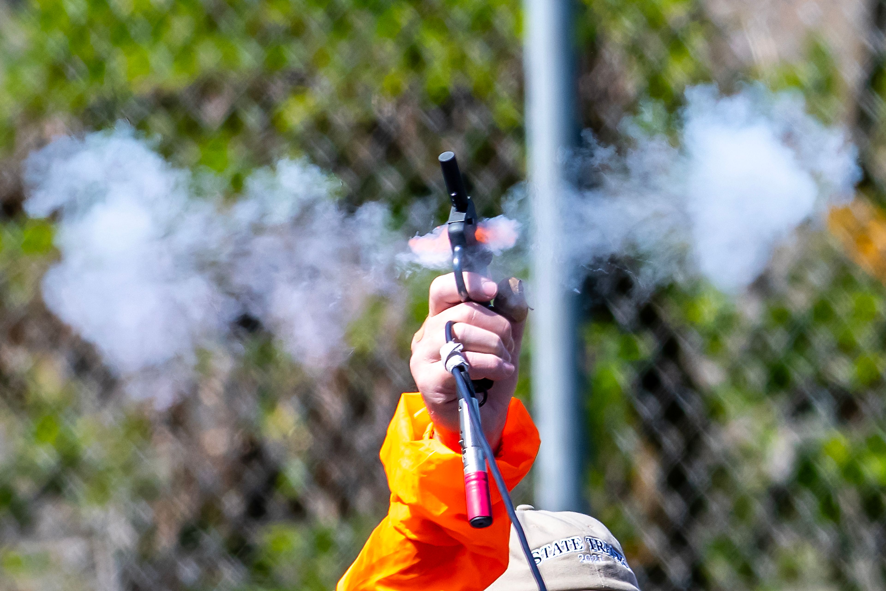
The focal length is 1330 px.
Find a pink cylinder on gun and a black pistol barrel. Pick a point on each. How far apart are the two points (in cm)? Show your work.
Pink cylinder on gun: pixel (477, 499), depth ≈ 107.1 cm
Black pistol barrel: pixel (454, 182), depth ≈ 111.3 cm
Offset across the image ≈ 26.0 cm
Depth offset = 111.3 − 107.1 = 4.2 cm
Total distance = √(offset across the image² + depth offset²) = √(26.0² + 4.2²) = 26.3 cm
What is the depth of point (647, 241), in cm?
151.8
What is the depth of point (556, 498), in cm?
140.8
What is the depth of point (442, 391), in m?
1.181
